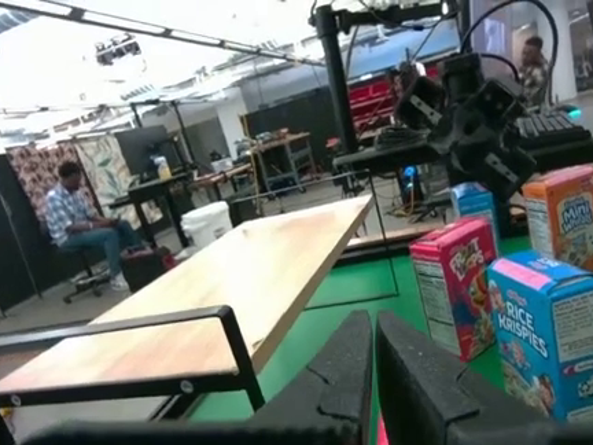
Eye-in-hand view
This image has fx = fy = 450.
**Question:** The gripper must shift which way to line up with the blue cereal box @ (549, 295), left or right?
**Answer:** Right.

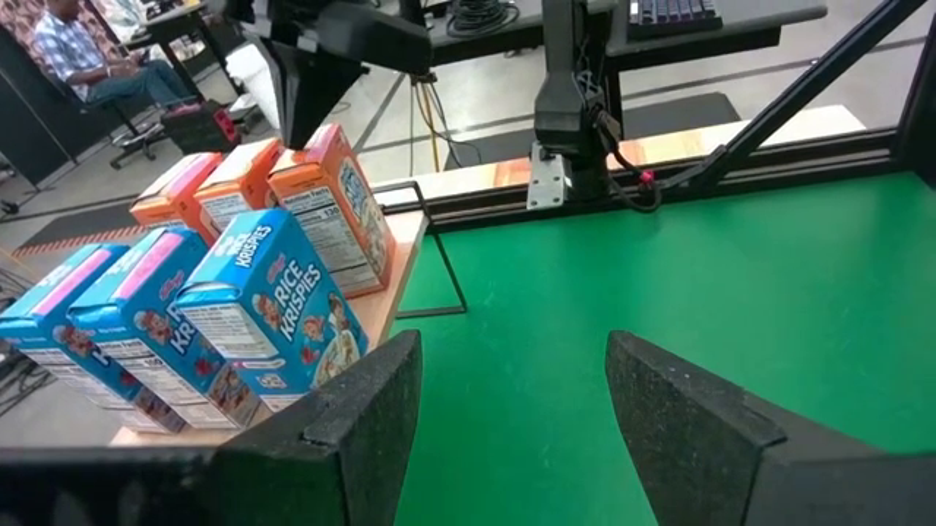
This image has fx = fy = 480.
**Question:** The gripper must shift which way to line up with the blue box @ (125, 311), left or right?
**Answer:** Left.

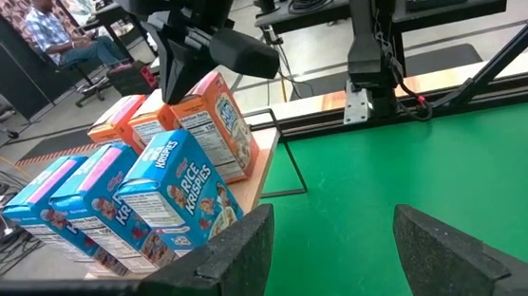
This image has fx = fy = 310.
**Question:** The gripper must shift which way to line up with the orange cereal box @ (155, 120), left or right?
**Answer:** Left.

